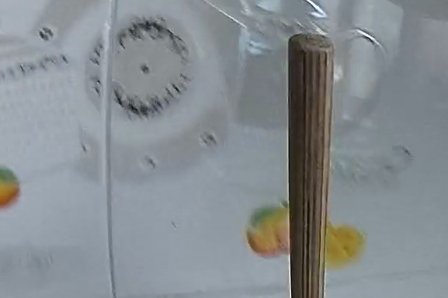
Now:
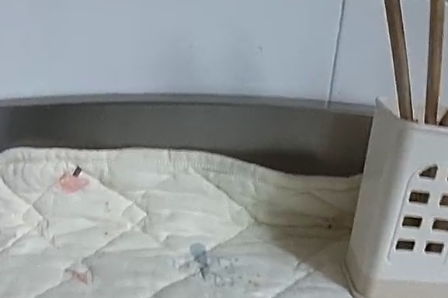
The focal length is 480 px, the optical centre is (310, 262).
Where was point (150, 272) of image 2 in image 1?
out of view
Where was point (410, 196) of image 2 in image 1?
out of view
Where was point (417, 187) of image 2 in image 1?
out of view
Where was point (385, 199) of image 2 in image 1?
out of view
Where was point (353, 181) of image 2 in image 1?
out of view
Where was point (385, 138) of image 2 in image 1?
out of view
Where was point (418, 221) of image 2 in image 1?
out of view
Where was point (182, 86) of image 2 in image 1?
out of view
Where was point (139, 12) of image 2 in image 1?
out of view
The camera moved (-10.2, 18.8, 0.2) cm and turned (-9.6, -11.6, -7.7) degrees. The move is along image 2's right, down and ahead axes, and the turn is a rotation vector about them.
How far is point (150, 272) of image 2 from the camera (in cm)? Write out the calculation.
Match in image 1: out of view, so can't triangulate
Depth by eye: about 34.9 cm
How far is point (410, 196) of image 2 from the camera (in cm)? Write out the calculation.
Match in image 1: out of view, so can't triangulate
Depth by eye: about 31.0 cm
